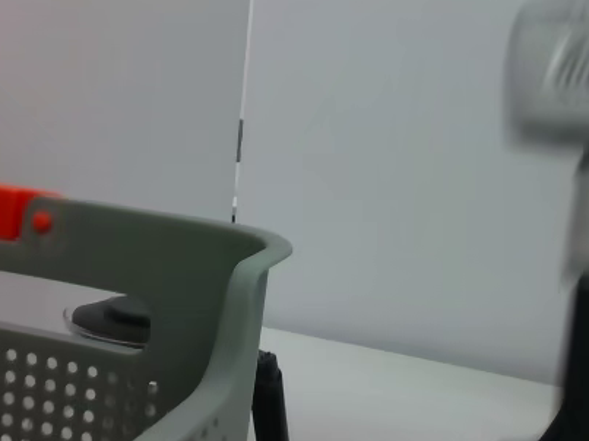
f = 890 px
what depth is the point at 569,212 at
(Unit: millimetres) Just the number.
788
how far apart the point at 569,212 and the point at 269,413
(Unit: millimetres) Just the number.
436
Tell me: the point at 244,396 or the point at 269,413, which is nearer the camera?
point at 244,396
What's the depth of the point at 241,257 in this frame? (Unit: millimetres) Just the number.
356
